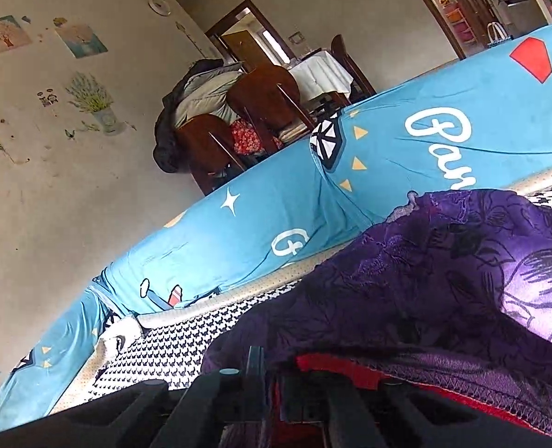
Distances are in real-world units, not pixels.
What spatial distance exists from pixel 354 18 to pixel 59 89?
3252mm

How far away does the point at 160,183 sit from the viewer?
1837 mm

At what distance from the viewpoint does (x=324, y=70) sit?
5.994ft

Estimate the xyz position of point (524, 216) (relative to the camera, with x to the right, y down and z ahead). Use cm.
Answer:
(24.5, -1.8, 27.9)

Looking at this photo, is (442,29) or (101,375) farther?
(442,29)

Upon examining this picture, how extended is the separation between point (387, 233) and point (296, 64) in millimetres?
1758

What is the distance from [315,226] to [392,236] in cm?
18.8

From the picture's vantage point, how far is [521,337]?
0.203 metres

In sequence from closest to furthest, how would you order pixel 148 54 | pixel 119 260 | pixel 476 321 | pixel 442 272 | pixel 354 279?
1. pixel 476 321
2. pixel 442 272
3. pixel 354 279
4. pixel 119 260
5. pixel 148 54

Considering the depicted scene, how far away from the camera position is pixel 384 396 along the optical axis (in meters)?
0.075

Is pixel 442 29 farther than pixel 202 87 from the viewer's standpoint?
Yes

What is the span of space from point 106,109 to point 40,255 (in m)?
0.964

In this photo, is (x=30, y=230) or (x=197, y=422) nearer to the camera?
(x=197, y=422)

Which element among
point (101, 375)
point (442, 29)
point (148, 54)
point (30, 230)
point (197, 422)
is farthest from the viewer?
point (442, 29)

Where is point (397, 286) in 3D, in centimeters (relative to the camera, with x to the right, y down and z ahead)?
(12.4, 6.1, 33.5)

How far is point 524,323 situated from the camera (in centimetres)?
20.3

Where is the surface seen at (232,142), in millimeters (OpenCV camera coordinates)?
(-232, -443, 1824)

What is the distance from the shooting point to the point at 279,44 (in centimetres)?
391.2

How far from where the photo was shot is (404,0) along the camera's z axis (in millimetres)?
3139

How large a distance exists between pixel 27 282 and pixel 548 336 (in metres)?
1.435

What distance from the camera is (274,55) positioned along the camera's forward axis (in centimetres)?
406.9

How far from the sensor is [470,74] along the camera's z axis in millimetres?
372

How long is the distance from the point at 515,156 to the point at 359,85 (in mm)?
1830
